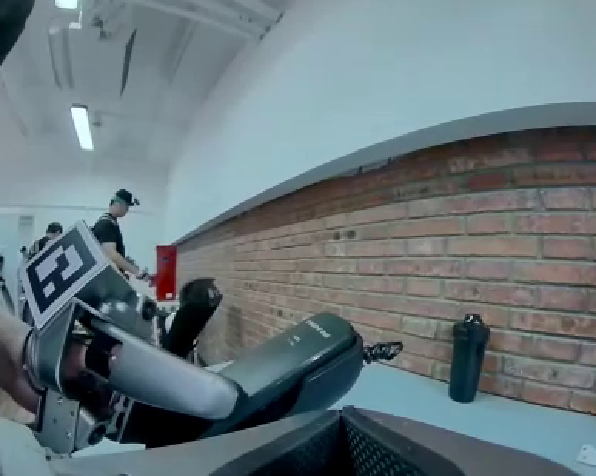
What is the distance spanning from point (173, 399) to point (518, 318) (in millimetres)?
638

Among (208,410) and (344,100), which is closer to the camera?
(208,410)

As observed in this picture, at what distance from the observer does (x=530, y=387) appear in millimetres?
293

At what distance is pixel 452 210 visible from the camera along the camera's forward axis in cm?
55.1

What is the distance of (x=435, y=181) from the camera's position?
60.2cm

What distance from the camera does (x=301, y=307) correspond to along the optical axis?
3.307 feet

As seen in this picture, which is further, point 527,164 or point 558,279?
point 527,164

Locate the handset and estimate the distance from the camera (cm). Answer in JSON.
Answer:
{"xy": [290, 358], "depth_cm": 13.3}

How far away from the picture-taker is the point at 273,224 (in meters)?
1.278

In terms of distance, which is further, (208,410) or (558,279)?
(558,279)

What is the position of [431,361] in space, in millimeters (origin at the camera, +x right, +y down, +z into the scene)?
(369, 334, 512)

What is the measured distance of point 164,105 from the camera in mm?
2916

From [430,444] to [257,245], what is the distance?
4.500 feet

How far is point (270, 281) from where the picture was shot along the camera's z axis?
4.060ft

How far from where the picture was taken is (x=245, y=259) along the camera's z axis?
4.943 feet

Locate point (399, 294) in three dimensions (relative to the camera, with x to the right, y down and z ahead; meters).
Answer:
(0.304, 0.165, 0.637)

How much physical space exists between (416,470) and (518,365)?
0.597 m

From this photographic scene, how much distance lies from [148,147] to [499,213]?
191.69 inches
